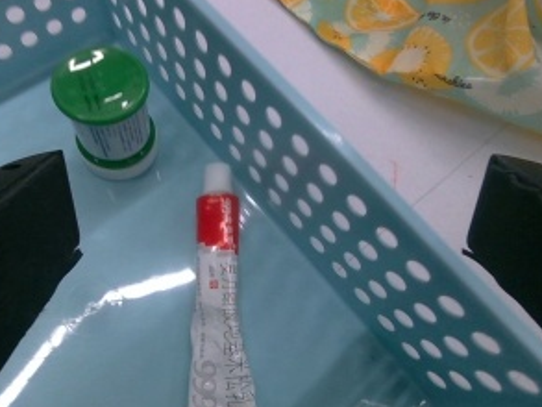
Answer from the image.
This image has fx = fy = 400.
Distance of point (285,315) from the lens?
About 19.2 cm.
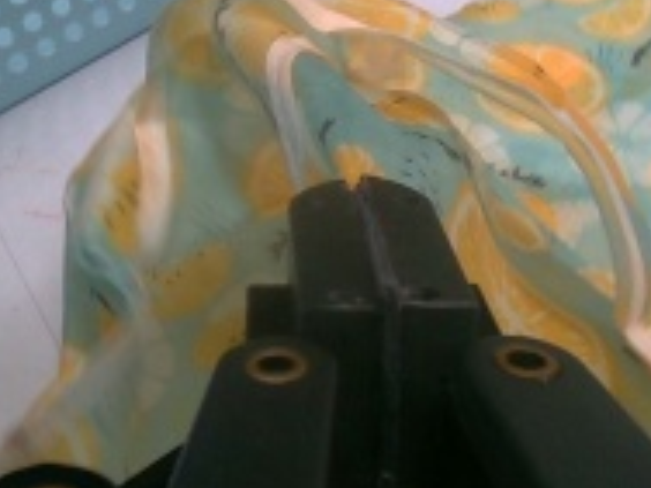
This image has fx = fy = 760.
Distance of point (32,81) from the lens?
About 34.9 cm.
